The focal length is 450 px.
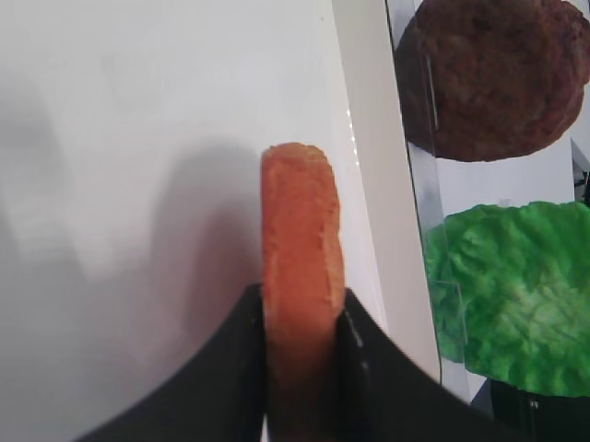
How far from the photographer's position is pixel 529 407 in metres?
0.405

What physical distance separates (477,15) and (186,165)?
5.75 inches

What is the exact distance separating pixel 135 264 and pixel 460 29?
0.581 feet

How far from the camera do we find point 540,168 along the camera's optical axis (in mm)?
484

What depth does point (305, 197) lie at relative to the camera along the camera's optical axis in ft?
0.296

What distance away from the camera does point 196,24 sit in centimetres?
16.3

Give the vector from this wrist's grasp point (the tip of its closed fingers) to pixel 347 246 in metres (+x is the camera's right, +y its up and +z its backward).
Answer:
(0.025, 0.005, -0.105)

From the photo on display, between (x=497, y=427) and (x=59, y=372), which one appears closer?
(x=497, y=427)

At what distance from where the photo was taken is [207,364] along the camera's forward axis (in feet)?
0.261

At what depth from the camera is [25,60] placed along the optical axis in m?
0.125

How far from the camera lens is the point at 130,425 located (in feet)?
0.199

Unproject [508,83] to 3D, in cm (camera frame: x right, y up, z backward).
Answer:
(9.5, 5.2, -20.3)

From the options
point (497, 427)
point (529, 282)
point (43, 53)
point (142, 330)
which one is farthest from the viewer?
point (529, 282)

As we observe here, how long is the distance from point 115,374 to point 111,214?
0.050 metres

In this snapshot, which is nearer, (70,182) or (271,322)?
(271,322)

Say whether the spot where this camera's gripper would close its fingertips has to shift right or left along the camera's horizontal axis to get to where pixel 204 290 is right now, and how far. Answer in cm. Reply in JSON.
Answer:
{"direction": "left", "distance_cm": 3.5}

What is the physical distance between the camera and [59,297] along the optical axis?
0.131 metres

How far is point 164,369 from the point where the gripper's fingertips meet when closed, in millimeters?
64

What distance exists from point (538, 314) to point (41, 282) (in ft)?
0.809

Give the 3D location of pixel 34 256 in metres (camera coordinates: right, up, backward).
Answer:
(-0.073, -0.016, -0.127)

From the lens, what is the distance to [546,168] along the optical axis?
498mm

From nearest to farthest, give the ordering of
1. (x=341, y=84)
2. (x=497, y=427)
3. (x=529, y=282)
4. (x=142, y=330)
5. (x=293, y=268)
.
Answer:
(x=497, y=427) → (x=293, y=268) → (x=142, y=330) → (x=341, y=84) → (x=529, y=282)

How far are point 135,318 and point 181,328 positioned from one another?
0.018 metres

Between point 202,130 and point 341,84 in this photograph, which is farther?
point 341,84

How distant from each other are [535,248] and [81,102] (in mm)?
227

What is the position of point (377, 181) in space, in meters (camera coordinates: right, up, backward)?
(0.042, 0.010, -0.234)

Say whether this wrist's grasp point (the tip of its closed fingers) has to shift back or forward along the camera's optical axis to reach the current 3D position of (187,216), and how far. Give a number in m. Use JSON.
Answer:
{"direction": "forward", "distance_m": 0.041}
